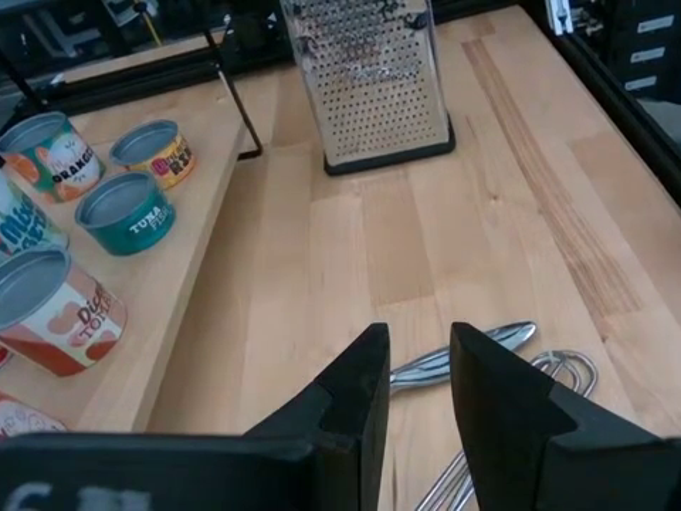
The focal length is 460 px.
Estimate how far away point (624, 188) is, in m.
0.358
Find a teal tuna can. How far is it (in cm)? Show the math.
Pixel: (125, 212)
Opposite edges: (99, 242), (157, 183)
Span in pixels = √((157 - 99)² + (242 - 183)²) = 83 px
Physical span ≈ 6.1 cm
Distance = focal length × physical span / span in pixels = 460 × 6.1 / 83 = 33.8 cm
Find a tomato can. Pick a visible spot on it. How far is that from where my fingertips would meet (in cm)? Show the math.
Where the fingertips would meet: pixel (417, 341), depth ≈ 11.0 cm
Tomato can: pixel (40, 307), depth ≈ 25.3 cm
Forward = object depth - fingertip depth = 25.3 - 11.0 = 14.3 cm
Right of the fingertips ≈ -19.6 cm
Down from the fingertips ≈ 0.7 cm
Straight-line distance = √(forward² + right² + down²) = √(14.3² + (-19.6)² + 0.7²) = 24.3 cm
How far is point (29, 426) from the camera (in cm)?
22.9
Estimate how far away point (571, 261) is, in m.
0.323
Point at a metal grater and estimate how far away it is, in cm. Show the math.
Pixel: (362, 40)
Opposite edges: (306, 88), (436, 65)
Span in pixels = √((436 - 306)² + (88 - 65)²) = 132 px
Physical span ≈ 10.9 cm
Distance = focal length × physical span / span in pixels = 460 × 10.9 / 132 = 38.0 cm
